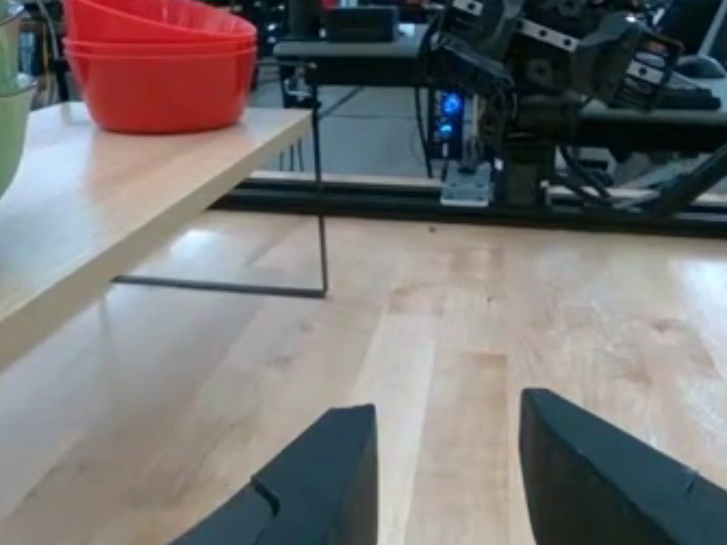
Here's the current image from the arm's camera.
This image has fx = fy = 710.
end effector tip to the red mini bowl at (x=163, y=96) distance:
35.1cm
